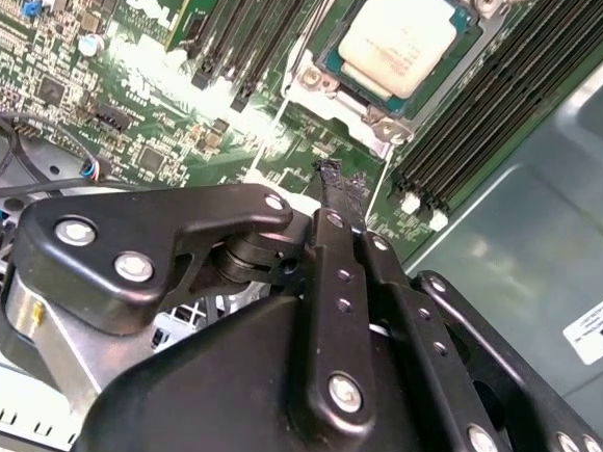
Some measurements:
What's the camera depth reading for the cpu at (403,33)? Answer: around 18.5 centimeters
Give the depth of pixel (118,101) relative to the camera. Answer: around 21.0 centimeters
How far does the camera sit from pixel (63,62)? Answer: around 20.0 centimeters
